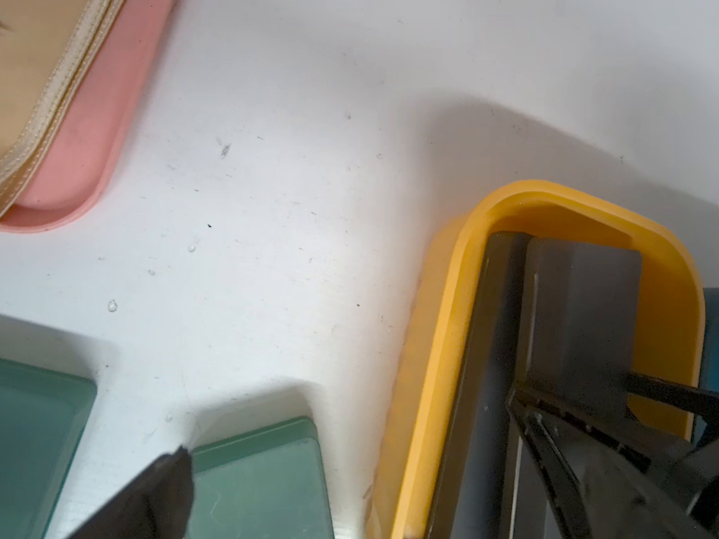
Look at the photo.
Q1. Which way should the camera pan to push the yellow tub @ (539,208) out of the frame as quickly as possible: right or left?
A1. left

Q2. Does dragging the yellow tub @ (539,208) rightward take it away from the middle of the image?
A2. yes

